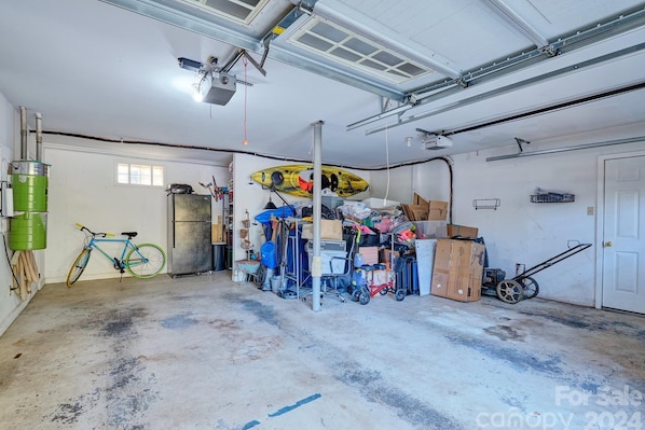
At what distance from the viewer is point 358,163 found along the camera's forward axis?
293 inches

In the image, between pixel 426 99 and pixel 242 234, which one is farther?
pixel 242 234

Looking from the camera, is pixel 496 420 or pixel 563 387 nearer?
pixel 496 420

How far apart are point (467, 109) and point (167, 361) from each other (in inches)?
165

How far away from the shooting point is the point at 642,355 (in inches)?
114

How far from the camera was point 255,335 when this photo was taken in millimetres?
3284

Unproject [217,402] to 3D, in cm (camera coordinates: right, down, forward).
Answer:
(-73, 131, 211)

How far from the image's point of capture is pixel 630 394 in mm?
2248

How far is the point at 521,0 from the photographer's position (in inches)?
73.0

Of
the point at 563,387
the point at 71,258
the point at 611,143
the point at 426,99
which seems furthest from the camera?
the point at 71,258

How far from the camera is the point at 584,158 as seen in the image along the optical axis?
183 inches

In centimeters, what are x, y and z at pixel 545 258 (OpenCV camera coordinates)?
(363, 71, 500)

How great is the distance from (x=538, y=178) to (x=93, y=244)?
8.16 metres

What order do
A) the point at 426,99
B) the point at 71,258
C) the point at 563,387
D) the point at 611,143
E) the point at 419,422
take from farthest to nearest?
the point at 71,258 > the point at 611,143 > the point at 426,99 > the point at 563,387 > the point at 419,422

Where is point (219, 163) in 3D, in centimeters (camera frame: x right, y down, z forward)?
(-246, -123, 732)

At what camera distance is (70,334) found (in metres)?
3.29

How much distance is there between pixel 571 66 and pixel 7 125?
573 cm

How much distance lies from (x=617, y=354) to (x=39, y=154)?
712cm

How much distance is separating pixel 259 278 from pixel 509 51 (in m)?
4.81

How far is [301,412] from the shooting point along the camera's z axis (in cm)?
200

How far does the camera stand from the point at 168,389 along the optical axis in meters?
2.26

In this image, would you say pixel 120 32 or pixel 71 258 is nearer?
pixel 120 32

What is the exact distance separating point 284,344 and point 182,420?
1258 millimetres
